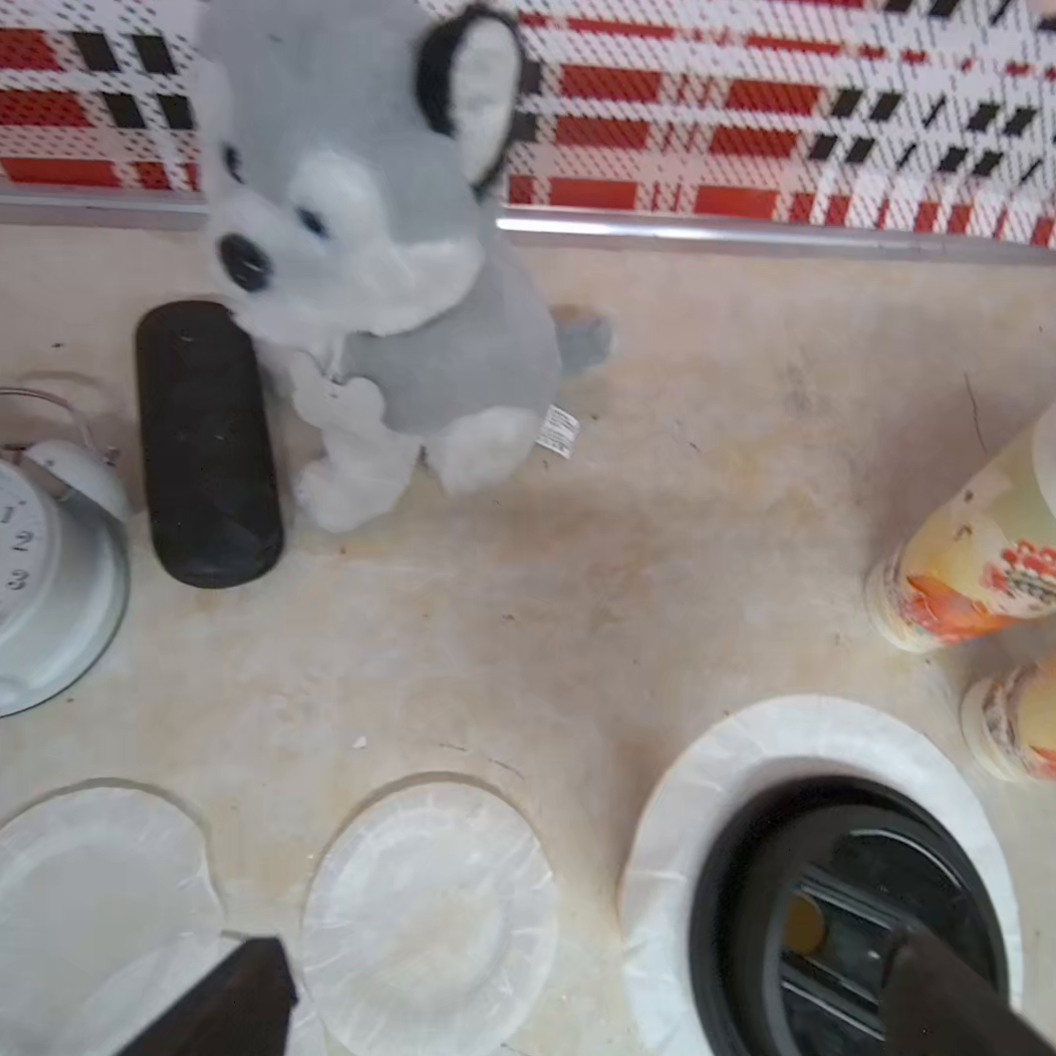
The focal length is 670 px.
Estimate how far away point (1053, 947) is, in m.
0.372
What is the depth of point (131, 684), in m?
0.341
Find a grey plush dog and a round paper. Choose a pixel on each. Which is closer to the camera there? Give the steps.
Grey plush dog: pixel (350, 102), depth ≈ 21.2 cm
Round paper: pixel (429, 924), depth ≈ 32.8 cm
Comparison: 21.2 < 32.8
Closer to the camera: grey plush dog
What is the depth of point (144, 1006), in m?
0.297
